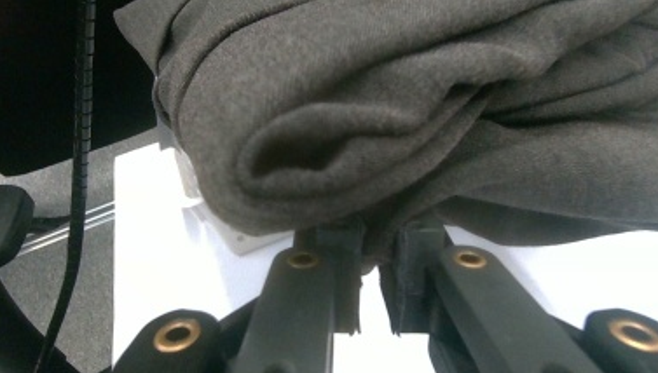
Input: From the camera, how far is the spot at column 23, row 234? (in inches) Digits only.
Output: 12.2
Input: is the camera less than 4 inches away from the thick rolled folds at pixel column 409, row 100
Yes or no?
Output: Yes.
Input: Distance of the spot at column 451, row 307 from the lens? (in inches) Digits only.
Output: 2.6
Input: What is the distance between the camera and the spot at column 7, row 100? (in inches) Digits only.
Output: 43.4
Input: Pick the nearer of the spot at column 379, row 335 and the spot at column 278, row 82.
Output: spot at column 278, row 82
